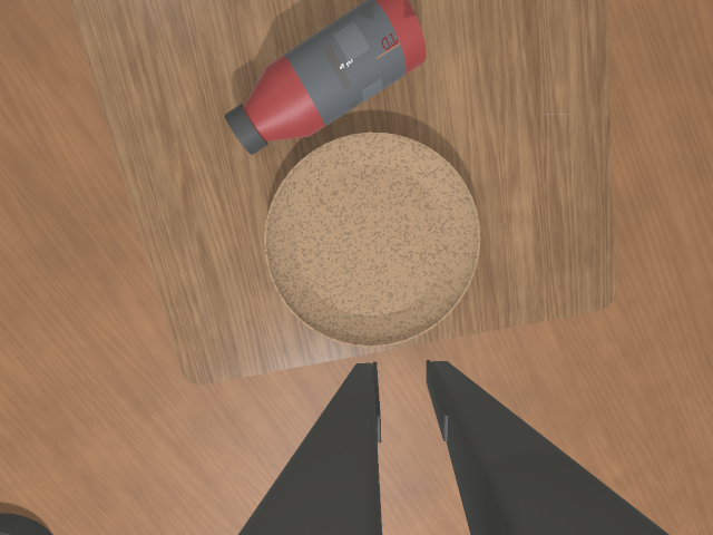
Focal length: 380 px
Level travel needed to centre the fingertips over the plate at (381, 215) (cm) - 1.5 centimeters
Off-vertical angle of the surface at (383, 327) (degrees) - 60 deg
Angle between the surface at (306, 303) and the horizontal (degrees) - 31 deg
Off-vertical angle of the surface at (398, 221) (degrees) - 90 deg
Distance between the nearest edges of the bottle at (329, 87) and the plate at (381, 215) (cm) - 1.0 centimeters
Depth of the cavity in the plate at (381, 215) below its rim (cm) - 1.4 centimeters
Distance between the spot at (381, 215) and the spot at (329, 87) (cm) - 10.0 centimeters
